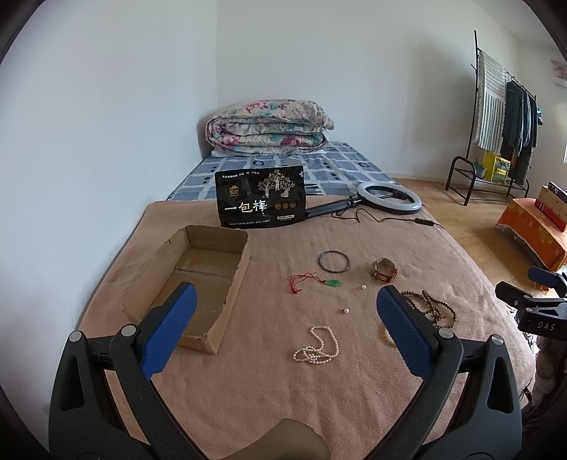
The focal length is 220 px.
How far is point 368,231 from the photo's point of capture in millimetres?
571

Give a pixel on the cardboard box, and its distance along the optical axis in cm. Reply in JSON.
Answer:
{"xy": [198, 280], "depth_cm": 40.9}

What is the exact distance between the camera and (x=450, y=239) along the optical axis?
0.534m

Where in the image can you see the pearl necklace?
(319, 352)

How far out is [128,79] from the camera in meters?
0.425

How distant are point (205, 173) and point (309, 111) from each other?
65.9cm

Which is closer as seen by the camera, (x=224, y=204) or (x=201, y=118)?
(x=224, y=204)

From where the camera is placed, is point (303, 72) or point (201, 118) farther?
point (303, 72)

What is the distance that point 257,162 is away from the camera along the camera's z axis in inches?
43.74

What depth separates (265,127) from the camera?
116.7 centimetres

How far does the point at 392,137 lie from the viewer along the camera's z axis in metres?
1.676

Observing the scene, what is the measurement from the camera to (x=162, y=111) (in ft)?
2.244

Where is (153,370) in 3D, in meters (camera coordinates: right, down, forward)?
(-0.051, 0.057, 0.058)

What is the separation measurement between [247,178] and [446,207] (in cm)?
165.3

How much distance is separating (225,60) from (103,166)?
1.404 metres

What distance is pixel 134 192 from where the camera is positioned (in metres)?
0.563

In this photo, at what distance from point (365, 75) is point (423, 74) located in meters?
0.624

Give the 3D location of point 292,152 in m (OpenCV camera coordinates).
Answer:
(0.046, -0.423, 1.261)

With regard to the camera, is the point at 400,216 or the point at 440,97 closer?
the point at 400,216
